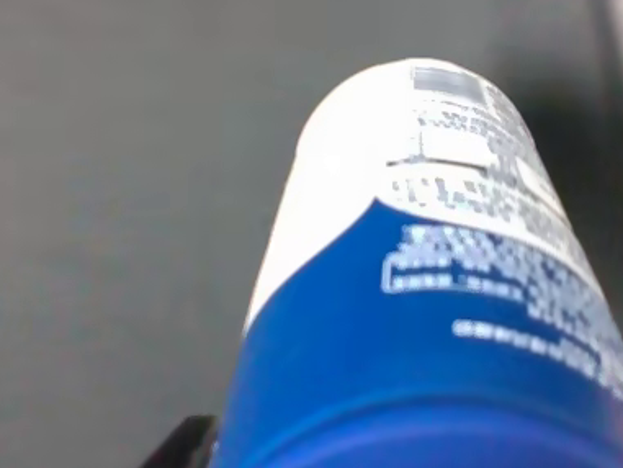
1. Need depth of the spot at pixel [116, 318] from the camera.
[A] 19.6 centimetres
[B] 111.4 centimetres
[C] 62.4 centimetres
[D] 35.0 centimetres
[D] 35.0 centimetres
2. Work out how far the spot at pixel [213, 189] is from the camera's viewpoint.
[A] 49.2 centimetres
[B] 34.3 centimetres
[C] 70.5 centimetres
[B] 34.3 centimetres
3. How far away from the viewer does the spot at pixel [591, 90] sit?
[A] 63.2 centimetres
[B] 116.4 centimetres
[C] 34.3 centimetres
[C] 34.3 centimetres
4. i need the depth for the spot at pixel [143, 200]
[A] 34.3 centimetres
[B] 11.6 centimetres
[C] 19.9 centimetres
[A] 34.3 centimetres
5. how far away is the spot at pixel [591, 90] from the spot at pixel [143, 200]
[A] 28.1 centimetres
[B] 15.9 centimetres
[B] 15.9 centimetres
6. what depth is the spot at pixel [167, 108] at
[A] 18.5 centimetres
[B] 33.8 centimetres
[B] 33.8 centimetres
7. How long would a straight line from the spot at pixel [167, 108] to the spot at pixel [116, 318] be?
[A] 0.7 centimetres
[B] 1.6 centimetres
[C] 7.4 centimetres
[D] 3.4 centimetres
[C] 7.4 centimetres
